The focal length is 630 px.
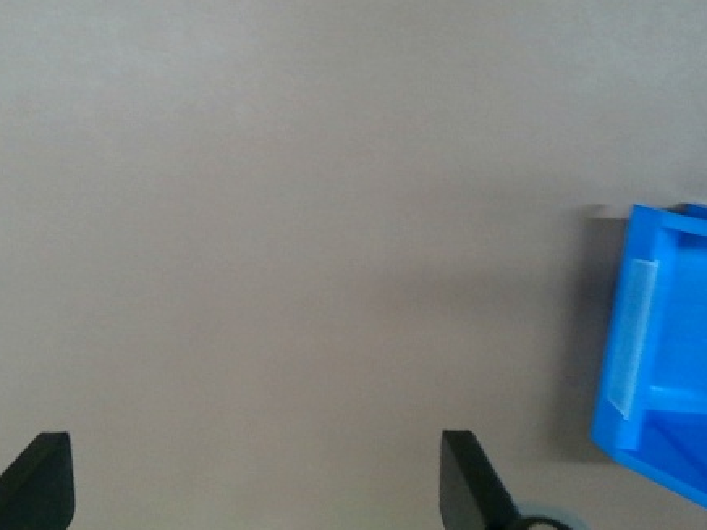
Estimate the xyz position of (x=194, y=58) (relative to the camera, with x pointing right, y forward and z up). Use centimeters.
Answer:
(-15.7, 60.0, 20.4)

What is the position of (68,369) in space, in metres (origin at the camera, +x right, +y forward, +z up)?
(-0.319, 0.679, -0.117)

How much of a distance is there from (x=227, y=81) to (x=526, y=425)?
488 mm

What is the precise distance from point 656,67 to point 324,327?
416mm

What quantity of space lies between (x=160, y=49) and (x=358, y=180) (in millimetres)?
236

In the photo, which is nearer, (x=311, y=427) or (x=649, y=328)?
(x=649, y=328)

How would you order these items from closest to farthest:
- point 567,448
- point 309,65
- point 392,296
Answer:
point 309,65 < point 392,296 < point 567,448

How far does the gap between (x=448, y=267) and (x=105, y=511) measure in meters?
0.490

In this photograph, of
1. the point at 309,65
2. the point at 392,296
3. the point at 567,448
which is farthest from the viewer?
the point at 567,448

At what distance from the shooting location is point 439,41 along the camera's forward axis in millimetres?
605

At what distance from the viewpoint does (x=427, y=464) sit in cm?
72.2

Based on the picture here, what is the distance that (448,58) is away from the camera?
61.0 centimetres

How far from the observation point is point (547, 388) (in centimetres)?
70.2

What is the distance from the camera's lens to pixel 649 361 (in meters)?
0.618

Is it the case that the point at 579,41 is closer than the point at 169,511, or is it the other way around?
the point at 579,41

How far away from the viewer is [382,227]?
0.650m

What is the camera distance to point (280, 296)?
665mm

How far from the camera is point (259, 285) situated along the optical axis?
2.170ft

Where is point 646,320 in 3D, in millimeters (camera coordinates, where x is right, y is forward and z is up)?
(270, 608, -51)

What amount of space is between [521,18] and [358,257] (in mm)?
282

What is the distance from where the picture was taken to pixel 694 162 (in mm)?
644

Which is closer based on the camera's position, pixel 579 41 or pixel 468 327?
pixel 579 41

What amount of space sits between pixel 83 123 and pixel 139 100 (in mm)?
64
